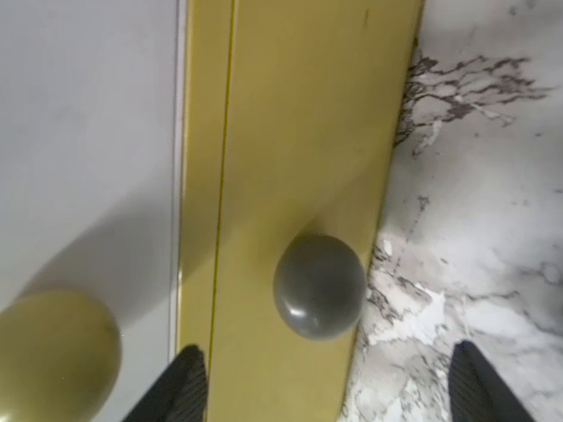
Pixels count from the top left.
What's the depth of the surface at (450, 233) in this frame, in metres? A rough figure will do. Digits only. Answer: 0.12
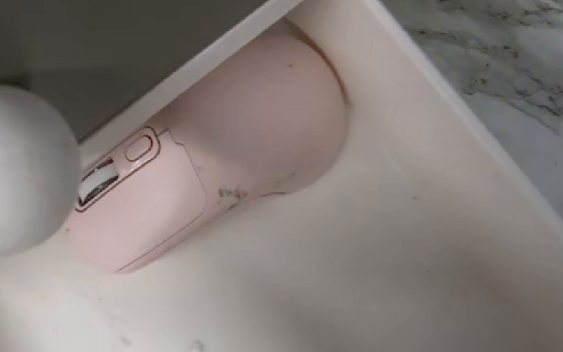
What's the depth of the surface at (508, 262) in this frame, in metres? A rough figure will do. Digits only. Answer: 0.16
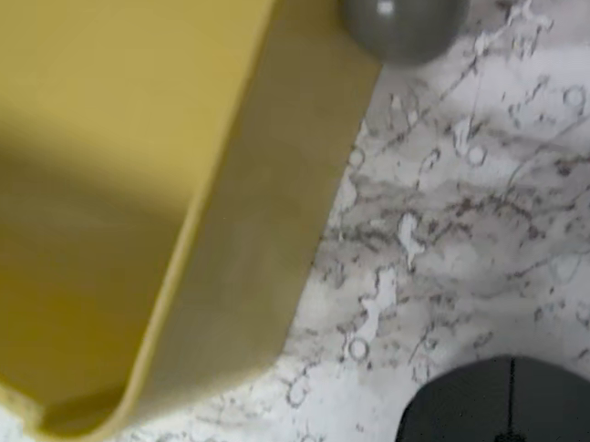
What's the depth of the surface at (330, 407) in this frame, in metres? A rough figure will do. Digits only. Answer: 0.16
